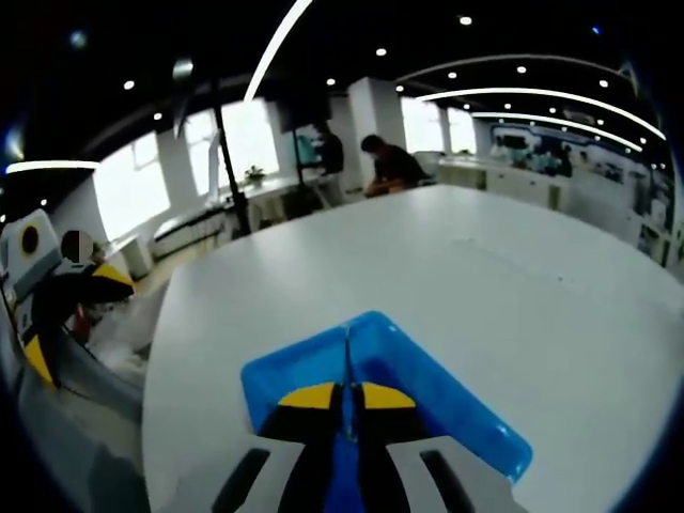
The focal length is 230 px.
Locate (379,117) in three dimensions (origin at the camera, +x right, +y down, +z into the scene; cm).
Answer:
(57.8, -262.2, 313.2)

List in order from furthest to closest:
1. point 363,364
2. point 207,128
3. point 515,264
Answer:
point 207,128 > point 515,264 > point 363,364

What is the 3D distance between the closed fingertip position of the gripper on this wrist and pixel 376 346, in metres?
0.075

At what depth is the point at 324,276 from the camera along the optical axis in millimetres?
369

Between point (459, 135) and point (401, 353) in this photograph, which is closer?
point (401, 353)

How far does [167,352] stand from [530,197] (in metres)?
2.804

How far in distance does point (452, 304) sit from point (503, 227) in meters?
0.363

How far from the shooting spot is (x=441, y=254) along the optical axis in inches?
14.86

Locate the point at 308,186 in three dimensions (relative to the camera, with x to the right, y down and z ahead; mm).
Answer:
(-370, -854, 2112)

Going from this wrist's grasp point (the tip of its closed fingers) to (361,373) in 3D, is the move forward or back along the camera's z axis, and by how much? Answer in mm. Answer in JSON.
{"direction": "forward", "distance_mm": 66}

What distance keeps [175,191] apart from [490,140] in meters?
7.783

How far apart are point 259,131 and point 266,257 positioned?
4.029 meters

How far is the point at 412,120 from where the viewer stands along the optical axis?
13.474 feet

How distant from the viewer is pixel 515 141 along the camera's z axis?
3.356 metres

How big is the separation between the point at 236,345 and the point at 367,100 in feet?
13.343

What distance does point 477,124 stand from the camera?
450.3 centimetres

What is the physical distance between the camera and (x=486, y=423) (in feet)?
0.296

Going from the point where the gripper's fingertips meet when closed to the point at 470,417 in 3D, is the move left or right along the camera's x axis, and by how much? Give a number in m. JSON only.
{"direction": "right", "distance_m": 0.073}

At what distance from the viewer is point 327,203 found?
86.43 inches

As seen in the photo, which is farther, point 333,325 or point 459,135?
point 459,135

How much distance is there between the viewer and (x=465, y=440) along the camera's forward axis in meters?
0.106

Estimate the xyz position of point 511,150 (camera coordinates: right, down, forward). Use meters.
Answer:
(3.762, -2.783, 3.543)

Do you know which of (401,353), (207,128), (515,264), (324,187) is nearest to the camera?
(401,353)

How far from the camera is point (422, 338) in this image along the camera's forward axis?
0.224m

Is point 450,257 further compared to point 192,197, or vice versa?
point 192,197

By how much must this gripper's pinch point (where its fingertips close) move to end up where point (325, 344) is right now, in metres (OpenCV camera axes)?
(-0.020, -0.003, 0.052)

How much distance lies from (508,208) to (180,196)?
438.3 centimetres
